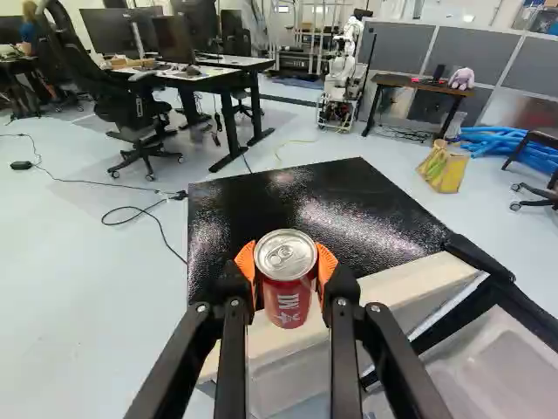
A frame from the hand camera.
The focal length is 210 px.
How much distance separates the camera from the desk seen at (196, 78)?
1.372 meters.
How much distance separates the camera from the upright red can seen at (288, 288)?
0.174 meters.
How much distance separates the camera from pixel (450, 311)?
0.395 meters.
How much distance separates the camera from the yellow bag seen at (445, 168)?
1.805 meters.
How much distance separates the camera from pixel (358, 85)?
2.679 meters.
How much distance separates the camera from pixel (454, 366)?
0.346 meters.
